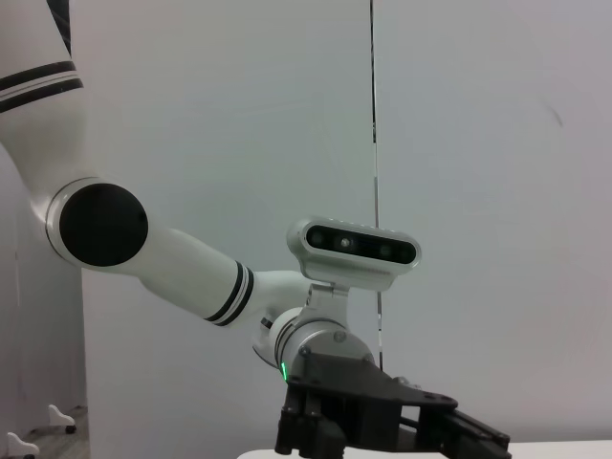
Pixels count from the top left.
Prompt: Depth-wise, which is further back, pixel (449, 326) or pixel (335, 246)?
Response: pixel (449, 326)

